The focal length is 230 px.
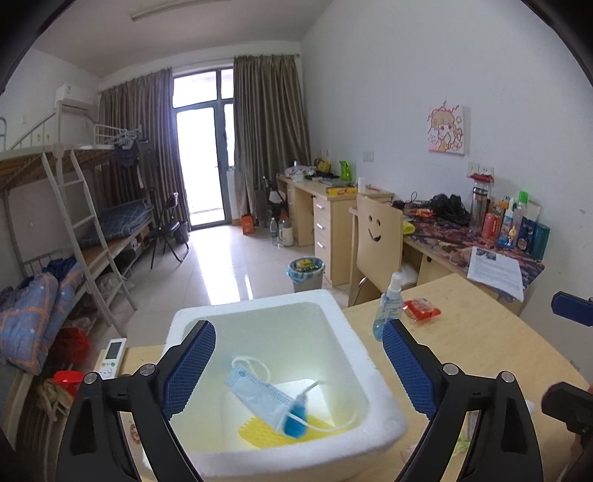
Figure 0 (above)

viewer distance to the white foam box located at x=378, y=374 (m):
0.14
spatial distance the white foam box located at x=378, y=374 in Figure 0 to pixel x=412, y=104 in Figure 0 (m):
1.69
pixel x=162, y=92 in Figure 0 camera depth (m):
2.27
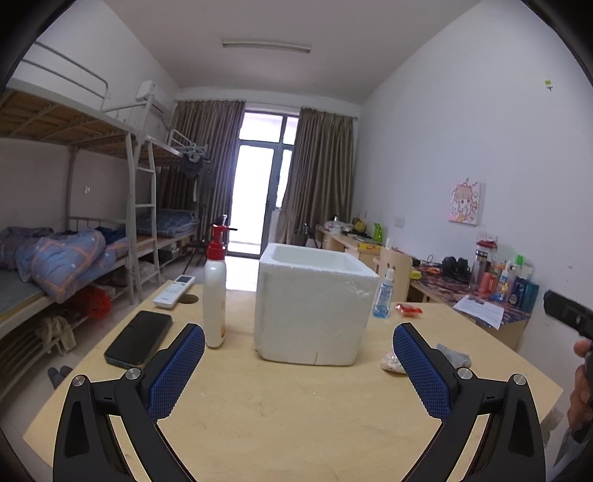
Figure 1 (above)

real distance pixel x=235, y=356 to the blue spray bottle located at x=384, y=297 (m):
0.39
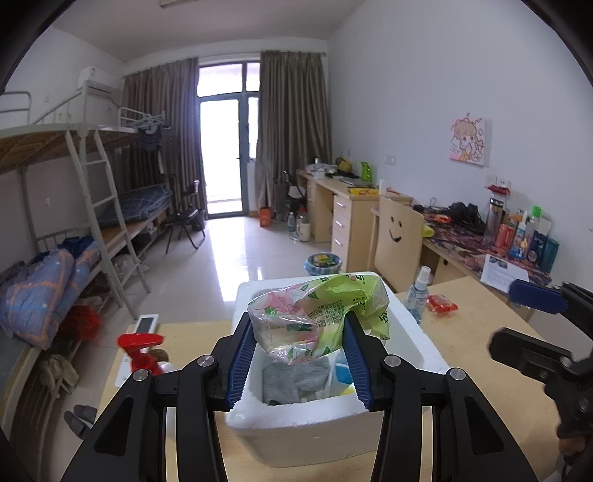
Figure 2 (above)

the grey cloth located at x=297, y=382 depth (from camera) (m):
0.25
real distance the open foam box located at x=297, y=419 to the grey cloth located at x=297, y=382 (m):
0.14
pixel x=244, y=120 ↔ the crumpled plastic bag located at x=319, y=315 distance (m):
3.69
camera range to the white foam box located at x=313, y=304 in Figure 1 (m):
0.32
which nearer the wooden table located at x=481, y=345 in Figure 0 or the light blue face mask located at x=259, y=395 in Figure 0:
light blue face mask
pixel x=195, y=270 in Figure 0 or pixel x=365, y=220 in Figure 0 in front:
pixel x=365, y=220 in Figure 0
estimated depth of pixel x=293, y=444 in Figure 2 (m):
0.14
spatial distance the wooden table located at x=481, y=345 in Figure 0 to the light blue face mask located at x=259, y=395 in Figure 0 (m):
0.41
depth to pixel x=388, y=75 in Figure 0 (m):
1.25
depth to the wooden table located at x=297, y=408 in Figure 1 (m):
0.25
